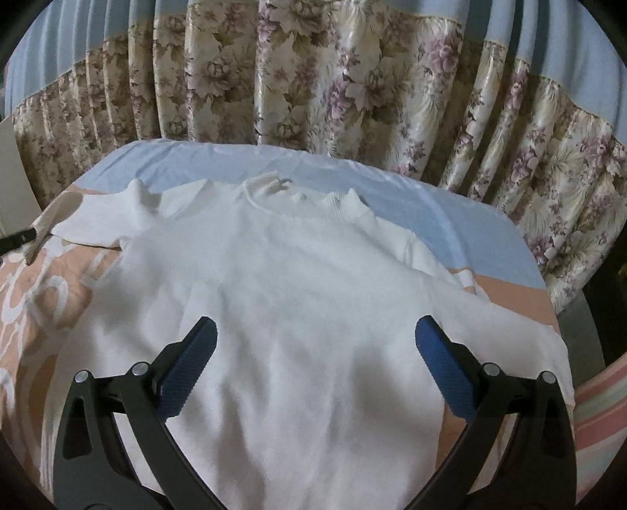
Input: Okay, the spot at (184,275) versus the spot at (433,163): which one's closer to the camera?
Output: The spot at (184,275)
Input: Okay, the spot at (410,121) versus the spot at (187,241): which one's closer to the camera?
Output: The spot at (187,241)
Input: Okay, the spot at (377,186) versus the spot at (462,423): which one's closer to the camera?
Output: The spot at (462,423)
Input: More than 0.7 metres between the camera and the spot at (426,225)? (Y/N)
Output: N
